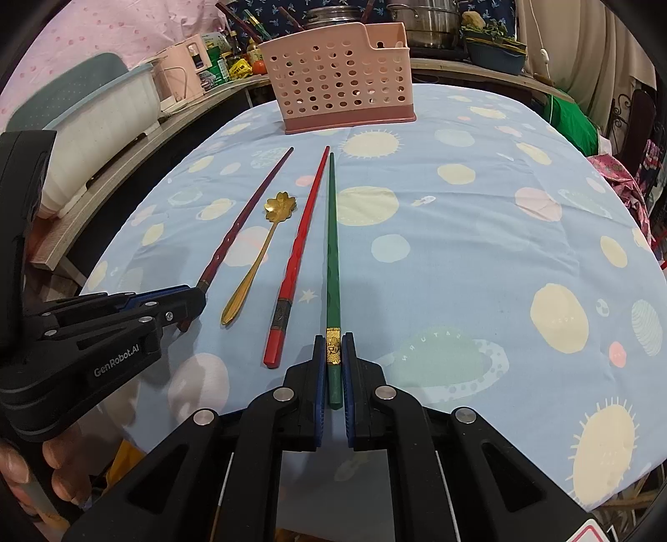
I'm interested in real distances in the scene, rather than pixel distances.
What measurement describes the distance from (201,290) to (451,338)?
154mm

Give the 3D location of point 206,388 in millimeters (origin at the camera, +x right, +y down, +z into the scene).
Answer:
(-73, 62, 125)

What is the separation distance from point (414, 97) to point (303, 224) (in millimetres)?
367

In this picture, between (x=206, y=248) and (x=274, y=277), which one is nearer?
(x=274, y=277)

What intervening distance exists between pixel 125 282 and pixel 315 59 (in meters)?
0.33

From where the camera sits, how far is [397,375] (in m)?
0.11

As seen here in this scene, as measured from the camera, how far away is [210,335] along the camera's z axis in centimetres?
14.6

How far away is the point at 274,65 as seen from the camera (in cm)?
23.8

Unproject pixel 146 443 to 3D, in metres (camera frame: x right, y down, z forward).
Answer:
(-0.119, 0.103, 0.105)

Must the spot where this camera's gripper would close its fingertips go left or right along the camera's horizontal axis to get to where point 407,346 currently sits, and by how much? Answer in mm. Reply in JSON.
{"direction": "right", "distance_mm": 35}

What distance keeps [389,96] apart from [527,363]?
12.53 inches

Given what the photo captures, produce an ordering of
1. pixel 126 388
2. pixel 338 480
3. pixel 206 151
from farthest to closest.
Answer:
pixel 206 151, pixel 126 388, pixel 338 480

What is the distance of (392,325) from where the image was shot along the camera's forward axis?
0.13 meters

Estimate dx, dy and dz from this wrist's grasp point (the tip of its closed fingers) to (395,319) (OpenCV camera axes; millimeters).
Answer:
(30, -16, 2)

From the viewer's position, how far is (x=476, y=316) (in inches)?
4.81

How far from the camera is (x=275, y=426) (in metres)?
0.06

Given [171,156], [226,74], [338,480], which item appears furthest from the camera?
[226,74]

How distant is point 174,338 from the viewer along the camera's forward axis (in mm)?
149

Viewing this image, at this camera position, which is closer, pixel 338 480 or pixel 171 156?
pixel 338 480

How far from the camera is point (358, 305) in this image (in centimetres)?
14.1

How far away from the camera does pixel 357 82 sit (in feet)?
0.82

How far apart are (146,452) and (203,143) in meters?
0.50

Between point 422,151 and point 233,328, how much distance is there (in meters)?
0.23

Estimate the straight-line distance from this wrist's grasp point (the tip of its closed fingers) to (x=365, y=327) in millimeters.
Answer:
19

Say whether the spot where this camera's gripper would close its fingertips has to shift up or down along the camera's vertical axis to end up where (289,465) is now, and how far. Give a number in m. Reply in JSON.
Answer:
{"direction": "down", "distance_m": 0.048}

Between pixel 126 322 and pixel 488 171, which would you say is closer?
pixel 126 322

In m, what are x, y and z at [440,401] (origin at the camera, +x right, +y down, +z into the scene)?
(0.048, 0.055, 0.102)
